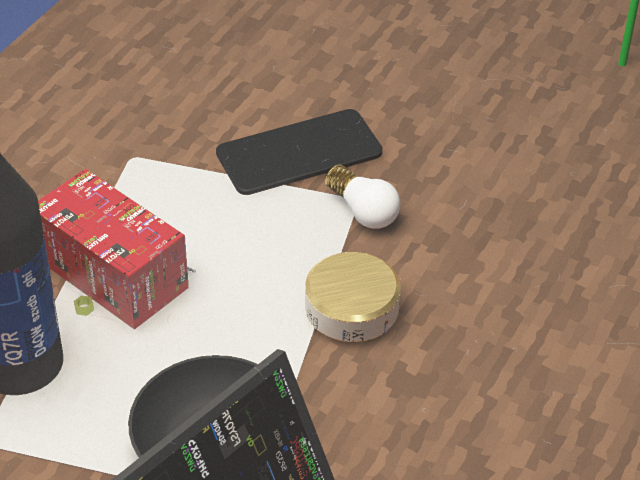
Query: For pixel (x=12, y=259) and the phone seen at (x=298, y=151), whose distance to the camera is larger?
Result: The phone seen at (x=298, y=151).
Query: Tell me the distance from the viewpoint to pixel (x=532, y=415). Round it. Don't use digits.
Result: One hundred twenty-nine centimetres.
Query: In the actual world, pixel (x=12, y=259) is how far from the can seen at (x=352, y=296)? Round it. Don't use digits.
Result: Thirty-one centimetres.
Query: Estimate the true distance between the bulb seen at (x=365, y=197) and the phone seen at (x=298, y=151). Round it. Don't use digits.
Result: Twelve centimetres.
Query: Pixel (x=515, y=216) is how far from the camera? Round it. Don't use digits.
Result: One hundred forty-six centimetres.
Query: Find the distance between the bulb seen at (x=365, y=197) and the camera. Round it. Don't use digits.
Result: One hundred forty-one centimetres.
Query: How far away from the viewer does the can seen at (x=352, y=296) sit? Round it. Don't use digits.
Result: One hundred thirty-three centimetres.
